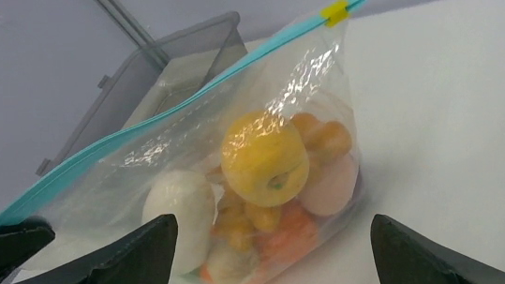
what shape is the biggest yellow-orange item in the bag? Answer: it's roundish, like a ball.
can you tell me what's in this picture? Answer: a clear plastic bag with a blue-green zip strip holds what look like fruits or vegetables on a pale surface, with dark gripper parts at the edges and a grey see-through bin behind it.
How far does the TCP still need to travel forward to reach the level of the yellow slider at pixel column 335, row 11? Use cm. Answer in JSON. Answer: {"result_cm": 11.3}
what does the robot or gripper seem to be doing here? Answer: it seems to be handling a clear zip bag, maybe to open or close it.
